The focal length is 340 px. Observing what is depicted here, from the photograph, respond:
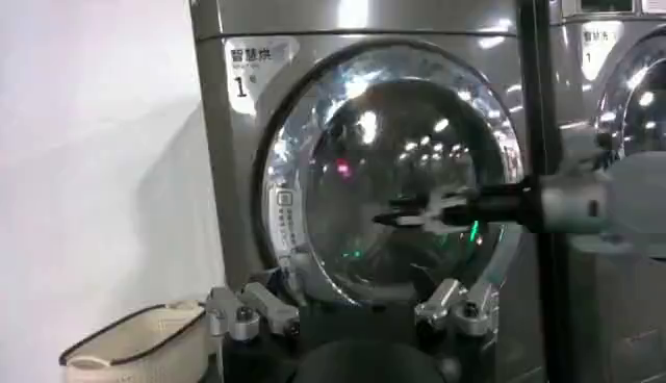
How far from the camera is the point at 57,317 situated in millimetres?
1147

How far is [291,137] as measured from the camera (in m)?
0.573

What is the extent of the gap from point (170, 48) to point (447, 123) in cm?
107.8

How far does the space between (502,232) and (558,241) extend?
19.9cm

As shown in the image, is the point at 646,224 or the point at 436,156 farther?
the point at 436,156

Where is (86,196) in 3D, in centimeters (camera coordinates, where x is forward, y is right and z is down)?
(117.2, -83.9, 1.5)

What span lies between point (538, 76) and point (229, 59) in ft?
2.165

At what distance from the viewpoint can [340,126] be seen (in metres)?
0.611

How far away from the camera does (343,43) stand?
0.599 metres

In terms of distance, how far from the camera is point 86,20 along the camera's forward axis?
1169mm

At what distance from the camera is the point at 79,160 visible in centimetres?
116.4

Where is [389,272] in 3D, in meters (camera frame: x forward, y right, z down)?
(0.637, 0.109, 0.149)

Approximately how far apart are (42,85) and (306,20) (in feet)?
3.510

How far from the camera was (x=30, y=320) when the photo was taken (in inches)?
44.22

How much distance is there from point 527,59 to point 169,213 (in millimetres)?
1201

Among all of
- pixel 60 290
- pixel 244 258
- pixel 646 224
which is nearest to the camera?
pixel 646 224

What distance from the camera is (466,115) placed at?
0.661 meters

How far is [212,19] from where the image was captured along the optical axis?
0.549 metres

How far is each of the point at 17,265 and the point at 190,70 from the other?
86.8cm

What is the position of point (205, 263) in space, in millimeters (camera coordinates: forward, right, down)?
(1298, -475, 272)

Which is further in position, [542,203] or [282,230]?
[282,230]

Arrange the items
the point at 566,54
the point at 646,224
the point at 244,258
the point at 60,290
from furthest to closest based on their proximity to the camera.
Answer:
the point at 60,290
the point at 566,54
the point at 244,258
the point at 646,224

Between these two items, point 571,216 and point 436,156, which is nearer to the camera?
point 571,216
